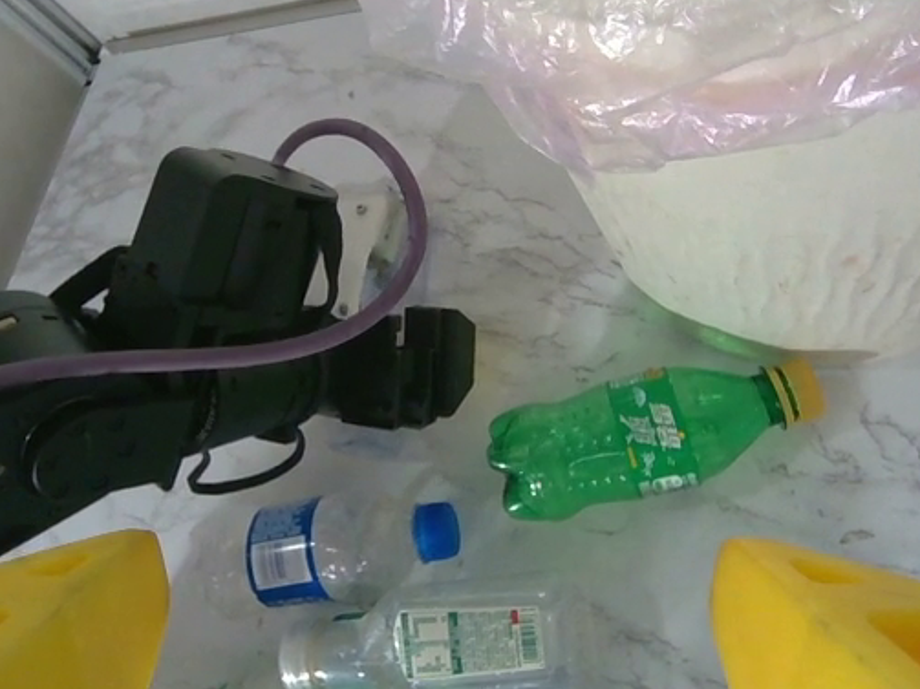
Operator: which direction does the blue cap at x=436, y=532 need to be dragged to reach the yellow cap at x=798, y=392, right or left?
Robot: Right.
Operator: To get the pinkish bag liner at x=703, y=75 to the yellow cap at x=798, y=392, which way does it have to go in the frame: down or up?
Robot: Down.
Operator: Is the pinkish bag liner at x=703, y=75 right or left of the gripper's fingertips from this viewpoint?
Robot: Right.
Operator: Hey, can you tell me whether the pinkish bag liner at x=703, y=75 is closer to the camera or farther from it than the yellow cap at x=798, y=392?
Robot: Closer.
Operator: When the pinkish bag liner at x=703, y=75 is moved to the blue cap at x=436, y=532, is the motion up or down in the image?
Robot: Down.
